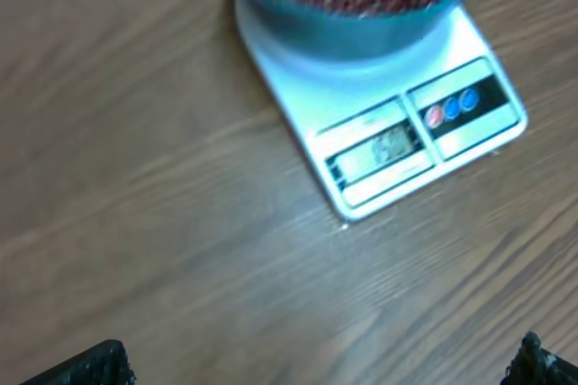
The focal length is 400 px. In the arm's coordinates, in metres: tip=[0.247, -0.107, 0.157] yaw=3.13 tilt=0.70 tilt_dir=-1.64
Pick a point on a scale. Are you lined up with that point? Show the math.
Scale: pixel (396, 116)
Spot straight below the gripper: (310, 338)
Error right in the image ≈ 0.055 m
Error up in the image ≈ 0.147 m
Image right, in the arm's axes = (cos(yaw), sin(yaw)) = (cos(3.13), sin(3.13)) = (-1.000, 0.012)
Image up, in the arm's axes = (-sin(yaw), cos(yaw)) = (-0.012, -1.000)
Move = error right × image right + error up × image up = 0.055 × (-1.000, 0.012) + 0.147 × (-0.012, -1.000) = (-0.057, -0.146) m
Goal = tip + move = (0.247, -0.107) + (-0.057, -0.146) = (0.190, -0.253) m
Length of the move = √((-0.057)² + (-0.146)²) = 0.157 m
Lined up (within 0.02 m)? 0.157 ≥ 0.02, so no
